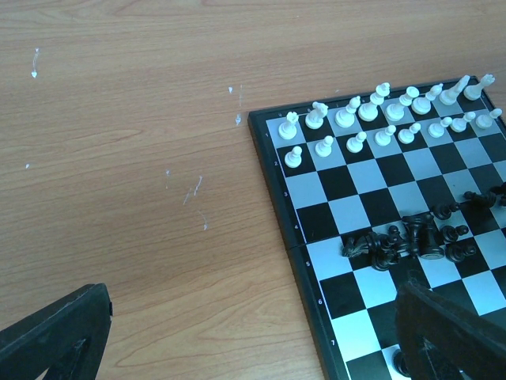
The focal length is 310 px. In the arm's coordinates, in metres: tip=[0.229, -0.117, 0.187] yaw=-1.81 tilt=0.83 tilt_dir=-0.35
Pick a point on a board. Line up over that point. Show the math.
Board: pixel (345, 194)
Where the gripper would land: (228, 312)
Gap right in the picture ≈ 0.105 m
Gap up in the picture ≈ 0.102 m
Picture right, in the arm's axes = (cos(yaw), sin(yaw)) = (cos(-1.81), sin(-1.81)) = (-0.237, -0.972)
Picture up, in the arm's axes = (-sin(yaw), cos(yaw)) = (0.972, -0.237)
Move = gap right × picture right + gap up × picture up = 0.105 × (-0.237, -0.972) + 0.102 × (0.972, -0.237) = (0.074, -0.126) m
Target = tip + move = (0.229, -0.117) + (0.074, -0.126) = (0.303, -0.243) m
Distance to move = √(0.074² + (-0.126)²) = 0.146 m
Already lined up (within 0.02 m)? 0.146 ≥ 0.02, so no
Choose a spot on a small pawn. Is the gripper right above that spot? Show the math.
Small pawn: pixel (383, 136)
Where the gripper would land: (228, 312)
Gap right in the picture ≈ 0.149 m
Gap up in the picture ≈ 0.162 m
Picture right, in the arm's axes = (cos(yaw), sin(yaw)) = (cos(-1.81), sin(-1.81)) = (-0.237, -0.972)
Picture up, in the arm's axes = (-sin(yaw), cos(yaw)) = (0.972, -0.237)
Move = gap right × picture right + gap up × picture up = 0.149 × (-0.237, -0.972) + 0.162 × (0.972, -0.237) = (0.122, -0.183) m
Target = tip + move = (0.229, -0.117) + (0.122, -0.183) = (0.351, -0.300) m
Distance to move = √(0.122² + (-0.183)²) = 0.220 m
Lined up (within 0.02 m)? 0.220 ≥ 0.02, so no
